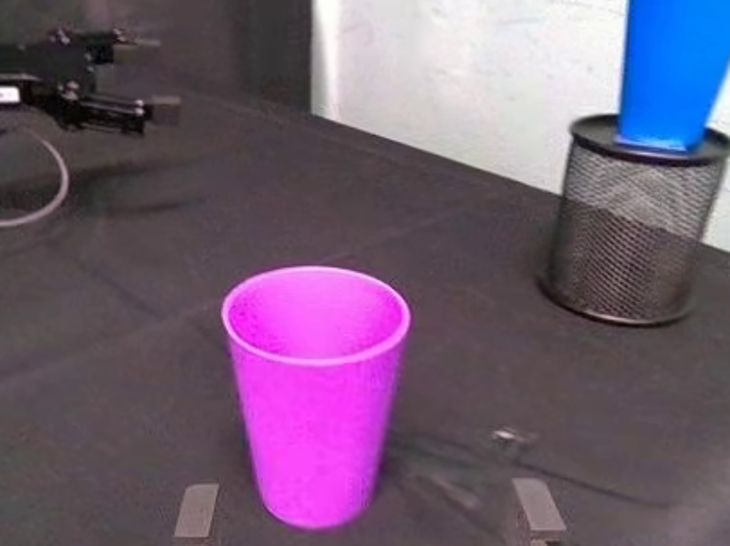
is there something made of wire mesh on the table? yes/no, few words Yes, there is.
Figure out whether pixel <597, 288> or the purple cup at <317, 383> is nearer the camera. purple cup at <317, 383>
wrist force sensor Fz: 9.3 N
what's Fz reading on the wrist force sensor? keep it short 9.3 N
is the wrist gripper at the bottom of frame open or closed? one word open
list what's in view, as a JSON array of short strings ["pink-purple cup", "blue cup", "black mesh holder", "black robot gripper", "grey cable", "gripper fingertips", "dark table surface", "white wall"]
